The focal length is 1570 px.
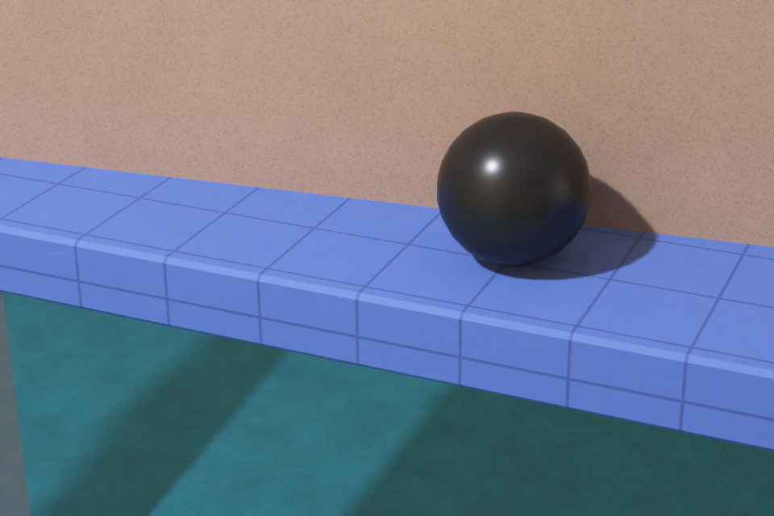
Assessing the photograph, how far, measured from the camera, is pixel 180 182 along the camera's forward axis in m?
0.66

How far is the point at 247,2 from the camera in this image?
24.57 inches

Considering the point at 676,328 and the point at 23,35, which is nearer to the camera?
the point at 676,328

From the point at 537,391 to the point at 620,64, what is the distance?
12.9 cm

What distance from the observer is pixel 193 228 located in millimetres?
619

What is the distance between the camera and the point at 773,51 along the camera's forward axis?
0.57 metres

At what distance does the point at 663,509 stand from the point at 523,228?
4.058 ft

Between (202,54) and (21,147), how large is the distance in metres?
0.10

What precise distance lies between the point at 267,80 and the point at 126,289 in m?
0.10

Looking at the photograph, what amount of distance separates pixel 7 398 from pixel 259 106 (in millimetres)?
846

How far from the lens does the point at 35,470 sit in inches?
71.33

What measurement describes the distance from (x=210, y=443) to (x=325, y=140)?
1.26m

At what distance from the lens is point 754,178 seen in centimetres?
59.0

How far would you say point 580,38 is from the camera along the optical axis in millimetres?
588

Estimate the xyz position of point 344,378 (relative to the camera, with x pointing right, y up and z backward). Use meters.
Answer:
(-0.054, -0.153, -2.001)

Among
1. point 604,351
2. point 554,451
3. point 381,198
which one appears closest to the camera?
point 604,351

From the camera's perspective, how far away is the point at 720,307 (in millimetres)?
553

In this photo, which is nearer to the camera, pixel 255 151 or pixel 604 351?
pixel 604 351

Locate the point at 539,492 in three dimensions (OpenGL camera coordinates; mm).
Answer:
(171, -262, -1762)

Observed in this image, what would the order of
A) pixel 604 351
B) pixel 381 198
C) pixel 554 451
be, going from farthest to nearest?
pixel 554 451
pixel 381 198
pixel 604 351

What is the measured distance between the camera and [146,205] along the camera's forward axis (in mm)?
640

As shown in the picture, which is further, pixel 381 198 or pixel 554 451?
pixel 554 451

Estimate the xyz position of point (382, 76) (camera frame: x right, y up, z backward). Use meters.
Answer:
(-0.002, 0.071, -0.619)
